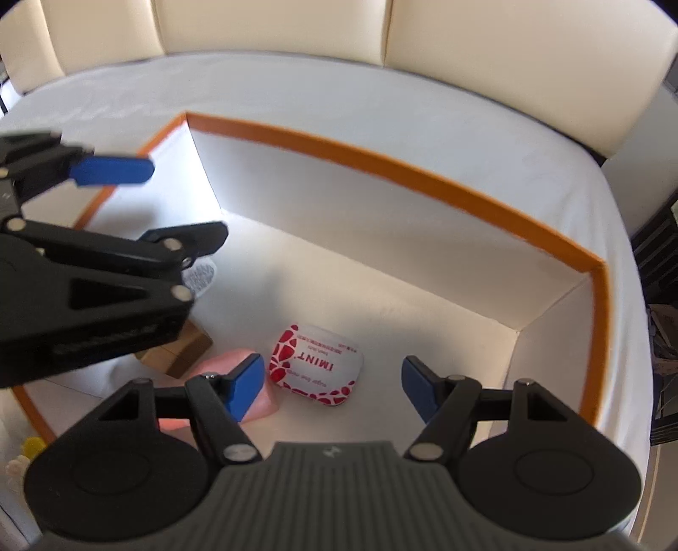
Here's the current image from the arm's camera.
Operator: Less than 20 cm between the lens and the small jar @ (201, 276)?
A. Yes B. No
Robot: B
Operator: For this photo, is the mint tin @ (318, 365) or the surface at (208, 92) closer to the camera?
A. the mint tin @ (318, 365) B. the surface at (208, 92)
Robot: A
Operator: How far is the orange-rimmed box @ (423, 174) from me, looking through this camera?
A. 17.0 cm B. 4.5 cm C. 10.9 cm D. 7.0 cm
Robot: A
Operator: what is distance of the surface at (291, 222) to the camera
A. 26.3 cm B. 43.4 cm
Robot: A
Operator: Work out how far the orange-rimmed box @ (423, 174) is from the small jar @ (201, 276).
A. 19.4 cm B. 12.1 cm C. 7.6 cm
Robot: A
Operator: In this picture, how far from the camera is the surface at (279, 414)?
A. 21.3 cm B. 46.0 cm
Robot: A
